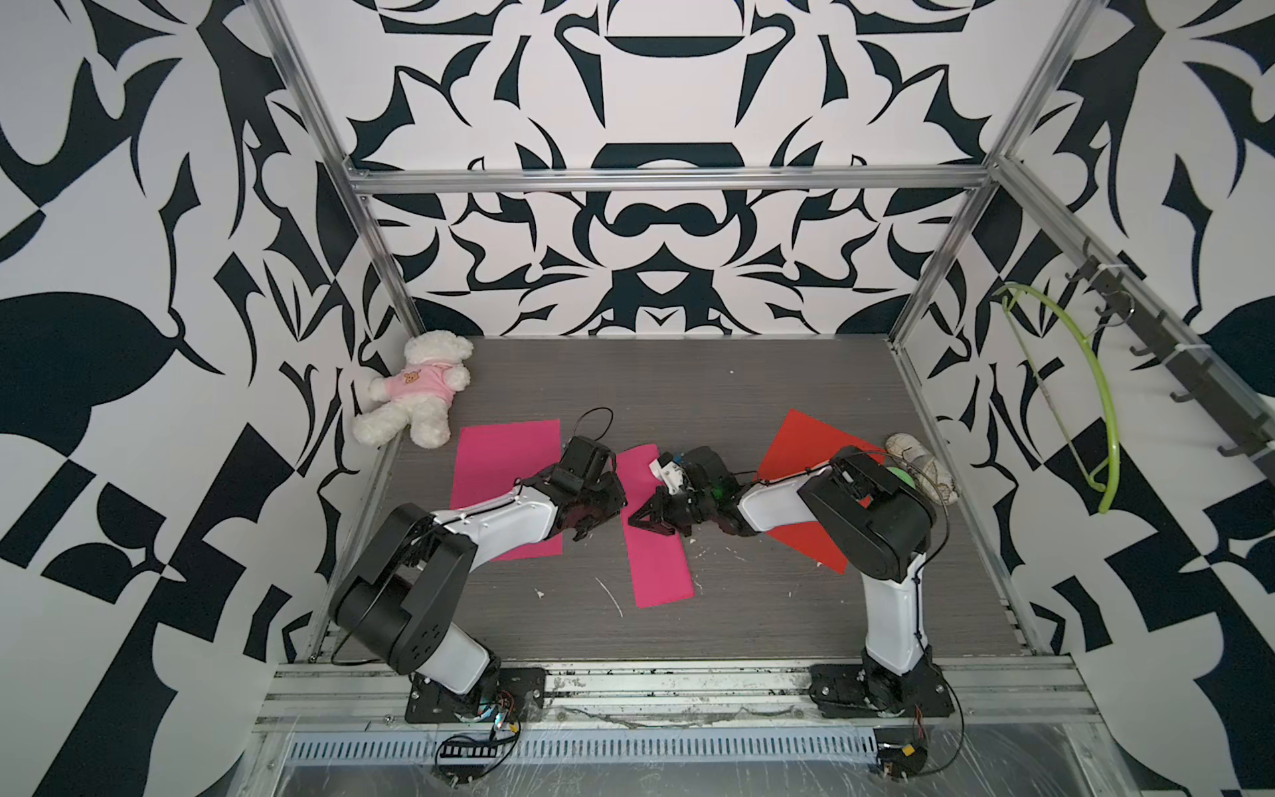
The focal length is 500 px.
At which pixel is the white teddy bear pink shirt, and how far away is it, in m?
(419, 398), 1.015 m
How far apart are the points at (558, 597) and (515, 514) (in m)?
0.336
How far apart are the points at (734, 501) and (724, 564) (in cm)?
18.9
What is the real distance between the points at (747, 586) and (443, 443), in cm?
61.3
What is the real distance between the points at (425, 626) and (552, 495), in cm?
24.5
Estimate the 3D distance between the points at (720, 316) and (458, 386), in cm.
62.6
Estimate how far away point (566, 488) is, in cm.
72.0
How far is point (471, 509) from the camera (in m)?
0.546
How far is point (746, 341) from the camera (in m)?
1.254
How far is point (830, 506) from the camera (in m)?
0.543
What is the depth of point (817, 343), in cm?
125.7
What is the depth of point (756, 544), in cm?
90.8
